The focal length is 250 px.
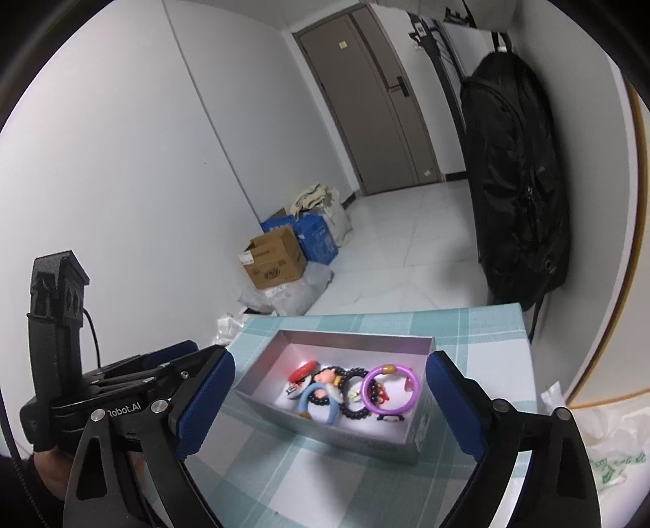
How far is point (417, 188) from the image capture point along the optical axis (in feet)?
7.200

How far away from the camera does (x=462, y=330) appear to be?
0.258 m

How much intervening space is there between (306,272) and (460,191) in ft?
4.830

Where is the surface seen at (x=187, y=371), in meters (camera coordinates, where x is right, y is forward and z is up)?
(-0.091, 0.131, -0.056)

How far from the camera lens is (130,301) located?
2.510 ft

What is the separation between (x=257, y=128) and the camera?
139.5 centimetres

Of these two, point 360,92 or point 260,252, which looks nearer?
point 260,252

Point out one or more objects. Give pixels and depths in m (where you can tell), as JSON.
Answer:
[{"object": "purple ring", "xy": [391, 387]}, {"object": "silver box", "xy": [418, 440], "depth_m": 0.157}]

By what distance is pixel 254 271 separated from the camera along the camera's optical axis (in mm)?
1209

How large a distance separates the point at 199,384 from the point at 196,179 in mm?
1272

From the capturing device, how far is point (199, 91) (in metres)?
0.969

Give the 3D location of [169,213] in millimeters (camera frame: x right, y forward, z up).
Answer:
(-728, 924, 310)

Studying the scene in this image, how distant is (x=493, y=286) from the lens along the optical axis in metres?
0.420

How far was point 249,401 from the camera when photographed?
22.5 centimetres

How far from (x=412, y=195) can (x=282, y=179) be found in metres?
1.156

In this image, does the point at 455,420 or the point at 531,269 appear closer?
the point at 455,420

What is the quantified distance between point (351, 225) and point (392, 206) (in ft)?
1.298

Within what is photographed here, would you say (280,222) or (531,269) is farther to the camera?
(280,222)
